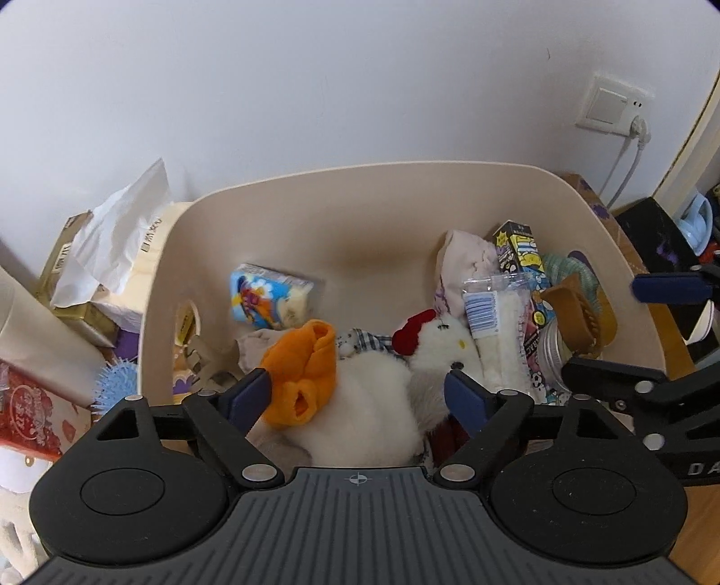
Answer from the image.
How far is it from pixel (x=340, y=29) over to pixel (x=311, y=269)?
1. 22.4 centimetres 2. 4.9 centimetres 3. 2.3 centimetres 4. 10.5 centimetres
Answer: 1. 22.4 centimetres
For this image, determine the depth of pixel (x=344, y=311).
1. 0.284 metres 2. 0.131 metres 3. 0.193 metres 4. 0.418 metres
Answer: 1. 0.284 metres
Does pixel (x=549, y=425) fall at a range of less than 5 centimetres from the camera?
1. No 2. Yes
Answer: 1. No
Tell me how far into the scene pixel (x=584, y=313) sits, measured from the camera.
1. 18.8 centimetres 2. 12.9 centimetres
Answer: 1. 18.8 centimetres
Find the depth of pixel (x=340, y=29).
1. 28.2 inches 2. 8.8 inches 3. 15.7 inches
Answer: 2. 8.8 inches
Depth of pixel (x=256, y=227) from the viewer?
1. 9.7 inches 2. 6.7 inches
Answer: 1. 9.7 inches
